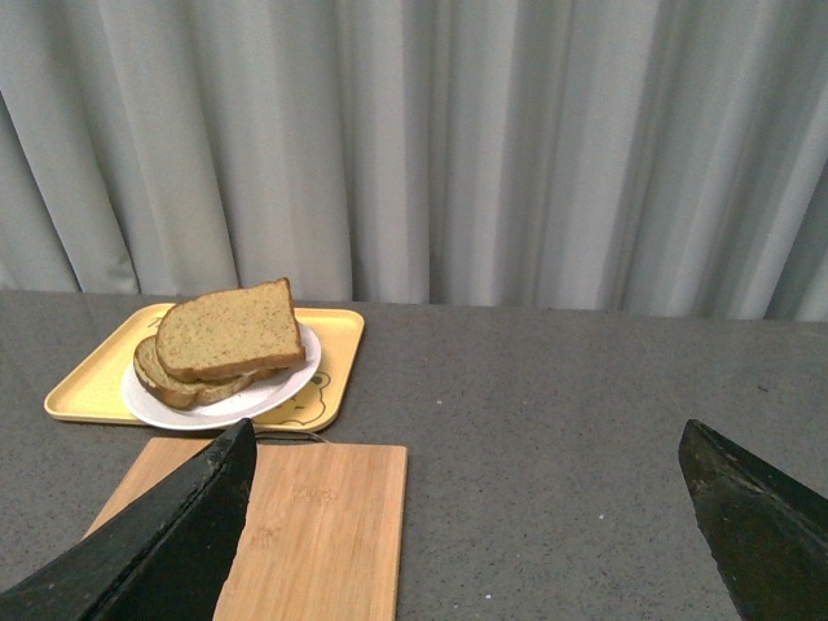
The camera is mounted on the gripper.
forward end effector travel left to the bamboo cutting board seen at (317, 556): 6.2in
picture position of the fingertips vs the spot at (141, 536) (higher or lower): Higher
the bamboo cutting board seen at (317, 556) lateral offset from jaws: Left by 3.1in
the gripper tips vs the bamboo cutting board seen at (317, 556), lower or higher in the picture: Higher
